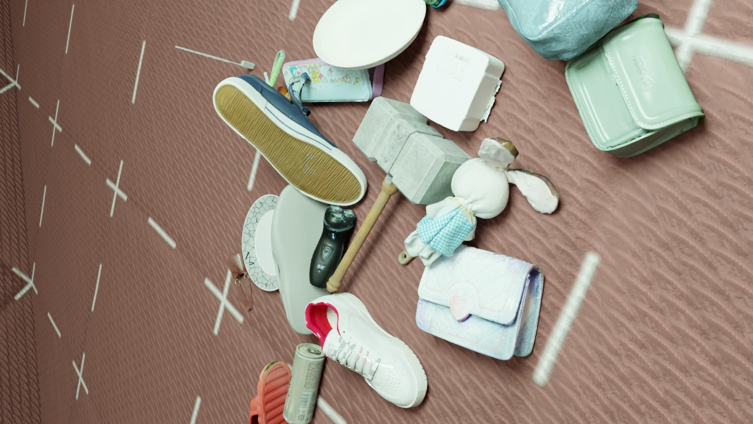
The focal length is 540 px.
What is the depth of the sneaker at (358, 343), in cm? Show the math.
Opposite edges: (314, 300), (421, 403)
True size across the view ≈ 22.9 cm
Size in pixels = √((421 - 314)² + (403 - 300)²) = 149 px
Depth = focal length · true size / size in pixels = 540 · 22.9 / 149 = 83.0 cm
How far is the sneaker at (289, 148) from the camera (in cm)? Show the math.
Opposite edges: (223, 79), (355, 204)
True size across the view ≈ 30.5 cm
Size in pixels = √((355 - 223)² + (204 - 79)²) = 182 px
Depth = focal length · true size / size in pixels = 540 · 30.5 / 182 = 90.5 cm
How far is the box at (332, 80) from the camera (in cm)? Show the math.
Opposite edges: (282, 75), (384, 75)
True size across the view ≈ 17.5 cm
Size in pixels = 384 - 282 = 102 px
Depth = focal length · true size / size in pixels = 540 · 17.5 / 102 = 92.6 cm
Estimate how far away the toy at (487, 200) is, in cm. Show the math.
Opposite edges: (398, 259), (557, 190)
True size across the view ≈ 22.6 cm
Size in pixels = √((557 - 398)² + (259 - 190)²) = 173 px
Depth = focal length · true size / size in pixels = 540 · 22.6 / 173 = 70.5 cm
